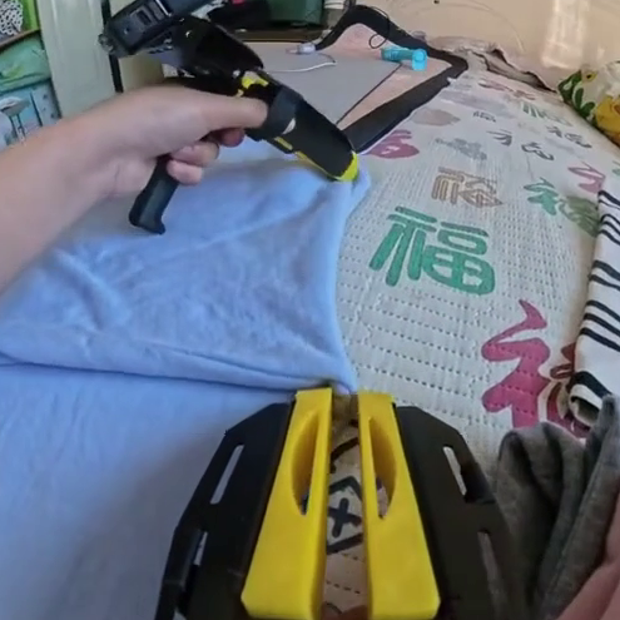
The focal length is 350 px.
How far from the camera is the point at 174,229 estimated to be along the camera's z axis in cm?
30.6

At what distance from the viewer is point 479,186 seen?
41.6 cm

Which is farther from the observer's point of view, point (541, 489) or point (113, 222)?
point (113, 222)

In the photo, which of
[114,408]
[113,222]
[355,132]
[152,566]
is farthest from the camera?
[355,132]

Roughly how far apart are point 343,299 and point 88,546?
232mm

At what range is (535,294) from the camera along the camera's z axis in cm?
27.6

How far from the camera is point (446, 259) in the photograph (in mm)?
304

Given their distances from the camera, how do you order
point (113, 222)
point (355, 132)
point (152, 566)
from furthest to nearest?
point (355, 132), point (113, 222), point (152, 566)

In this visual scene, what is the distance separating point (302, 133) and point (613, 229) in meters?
0.353

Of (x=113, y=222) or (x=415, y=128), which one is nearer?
(x=113, y=222)

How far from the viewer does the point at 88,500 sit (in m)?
0.158

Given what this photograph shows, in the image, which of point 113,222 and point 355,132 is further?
point 355,132

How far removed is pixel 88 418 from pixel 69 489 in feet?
0.148

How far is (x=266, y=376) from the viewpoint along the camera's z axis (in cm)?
20.5

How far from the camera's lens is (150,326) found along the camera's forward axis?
234 millimetres

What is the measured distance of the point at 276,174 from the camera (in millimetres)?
359

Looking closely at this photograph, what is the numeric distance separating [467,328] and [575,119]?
1.251 metres

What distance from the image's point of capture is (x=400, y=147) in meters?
0.492

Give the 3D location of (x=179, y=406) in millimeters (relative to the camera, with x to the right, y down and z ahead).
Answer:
(-80, 54, 201)

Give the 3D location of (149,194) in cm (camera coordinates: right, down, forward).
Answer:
(-13.1, -10.0, 27.9)

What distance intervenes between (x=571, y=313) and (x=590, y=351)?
5.3cm

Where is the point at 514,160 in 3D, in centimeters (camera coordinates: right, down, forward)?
(31.3, -25.8, 50.0)

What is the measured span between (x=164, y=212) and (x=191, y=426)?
218mm
